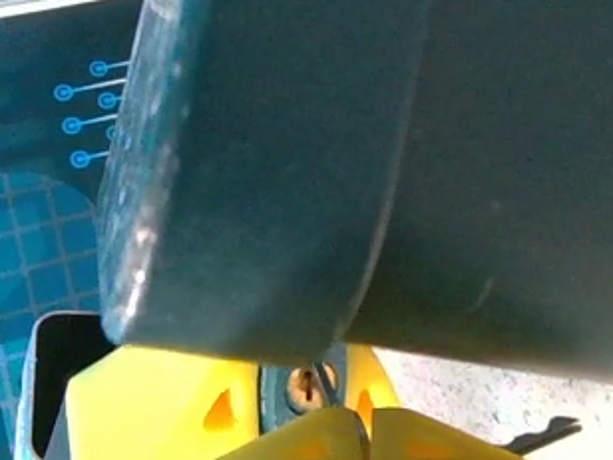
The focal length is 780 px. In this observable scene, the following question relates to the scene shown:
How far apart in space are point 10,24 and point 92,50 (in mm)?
85

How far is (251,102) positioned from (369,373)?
77mm

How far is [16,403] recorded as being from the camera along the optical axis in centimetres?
70.9

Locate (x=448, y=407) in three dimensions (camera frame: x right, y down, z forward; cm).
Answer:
(6.2, 7.7, 34.3)

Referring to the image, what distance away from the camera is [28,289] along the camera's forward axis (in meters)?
0.736

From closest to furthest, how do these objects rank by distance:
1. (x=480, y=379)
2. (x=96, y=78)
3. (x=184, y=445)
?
(x=184, y=445), (x=480, y=379), (x=96, y=78)

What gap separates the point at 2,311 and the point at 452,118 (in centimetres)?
73.1

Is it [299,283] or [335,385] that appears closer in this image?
[299,283]

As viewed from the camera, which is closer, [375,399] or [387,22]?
[387,22]

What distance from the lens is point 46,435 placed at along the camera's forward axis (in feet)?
0.624

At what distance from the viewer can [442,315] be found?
6.4 cm

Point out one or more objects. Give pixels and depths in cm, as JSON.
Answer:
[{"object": "key", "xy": [546, 437], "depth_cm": 25.5}]

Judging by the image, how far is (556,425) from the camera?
248mm

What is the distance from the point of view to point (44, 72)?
0.790 m

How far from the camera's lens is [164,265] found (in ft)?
0.184

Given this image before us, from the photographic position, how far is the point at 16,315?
2.387 ft

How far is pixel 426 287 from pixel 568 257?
12 mm

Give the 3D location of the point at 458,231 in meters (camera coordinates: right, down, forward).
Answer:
(0.012, 0.000, 0.060)
